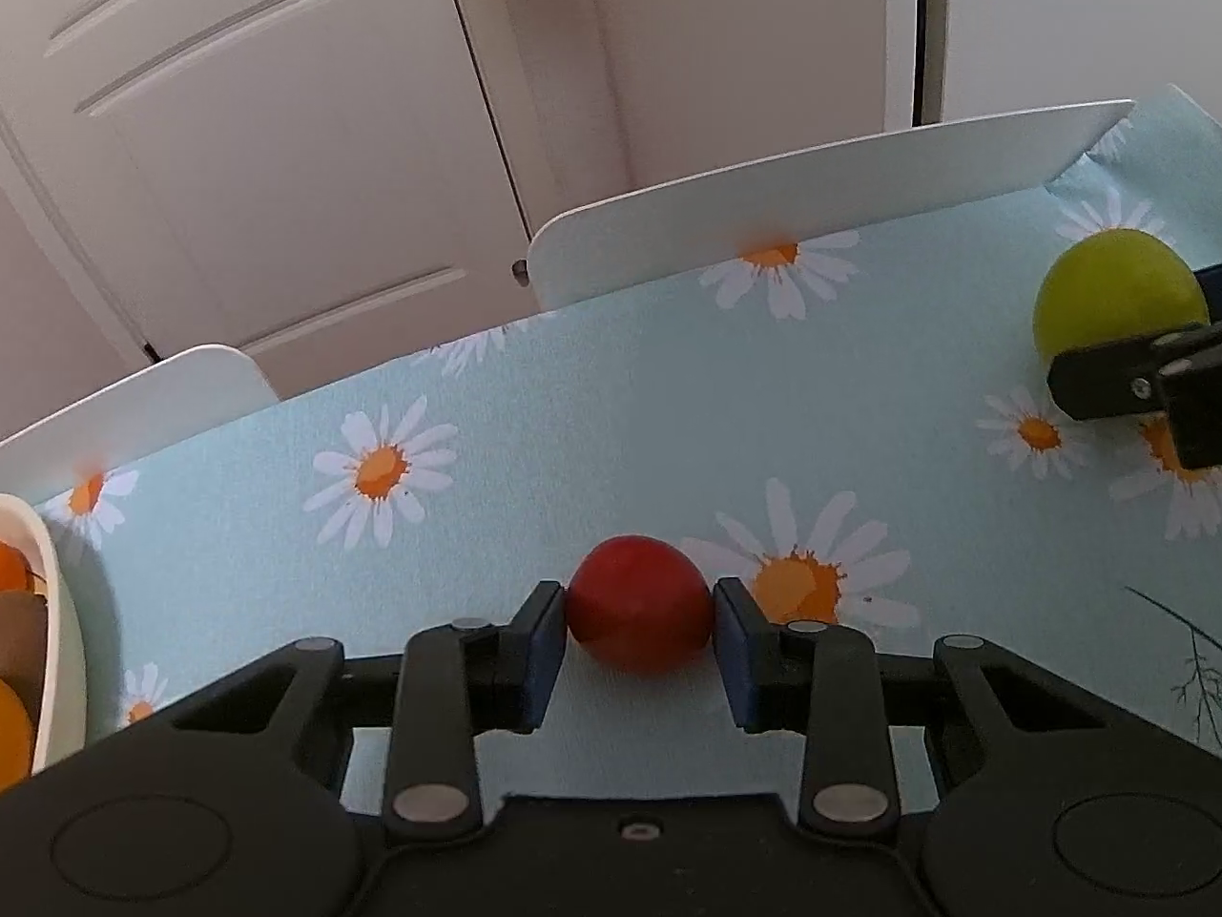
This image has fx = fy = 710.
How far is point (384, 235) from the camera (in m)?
1.139
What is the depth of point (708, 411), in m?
0.214
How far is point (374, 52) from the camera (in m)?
0.897
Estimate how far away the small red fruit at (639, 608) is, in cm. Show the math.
True size ≈ 3.0 cm
Endpoints: (639, 535), (639, 676)
Apparent size = 676 − 535 = 141 px
Distance from the camera = focal length × true size ÷ apparent size = 710 × 3.0 ÷ 141 = 15.1 cm
